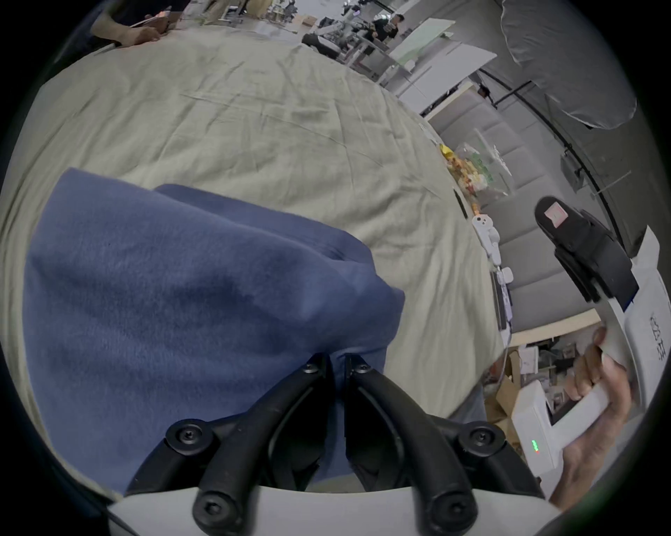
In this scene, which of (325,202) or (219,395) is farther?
(325,202)

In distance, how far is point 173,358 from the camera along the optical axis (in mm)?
79

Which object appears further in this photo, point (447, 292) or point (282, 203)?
point (447, 292)

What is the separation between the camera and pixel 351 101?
0.343 m

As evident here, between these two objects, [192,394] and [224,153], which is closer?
[192,394]

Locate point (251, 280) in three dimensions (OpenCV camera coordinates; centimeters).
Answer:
(-4.8, 0.7, 10.6)

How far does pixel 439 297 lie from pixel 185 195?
0.294 m

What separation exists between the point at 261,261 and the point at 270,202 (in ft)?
0.221

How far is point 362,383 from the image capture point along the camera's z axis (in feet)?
0.248

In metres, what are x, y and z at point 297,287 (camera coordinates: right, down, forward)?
(-0.022, 0.011, 0.114)

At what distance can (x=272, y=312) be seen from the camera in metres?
0.110

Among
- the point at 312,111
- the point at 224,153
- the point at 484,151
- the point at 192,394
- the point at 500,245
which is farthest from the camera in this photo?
the point at 500,245

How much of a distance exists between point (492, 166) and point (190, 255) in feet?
2.371

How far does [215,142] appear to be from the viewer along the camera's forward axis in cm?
13.7

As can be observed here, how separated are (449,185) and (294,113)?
47.9 cm

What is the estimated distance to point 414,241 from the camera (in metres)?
0.255

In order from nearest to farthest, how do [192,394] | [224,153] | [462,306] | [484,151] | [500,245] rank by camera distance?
[192,394]
[224,153]
[462,306]
[484,151]
[500,245]

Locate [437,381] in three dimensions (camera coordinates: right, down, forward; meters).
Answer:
(0.121, 0.134, 0.193)

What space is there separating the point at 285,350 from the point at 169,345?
0.071 m

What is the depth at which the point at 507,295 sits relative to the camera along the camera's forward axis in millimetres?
487

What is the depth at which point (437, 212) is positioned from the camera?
1.134 ft

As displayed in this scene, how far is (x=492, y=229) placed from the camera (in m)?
0.509

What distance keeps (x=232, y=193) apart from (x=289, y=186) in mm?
53
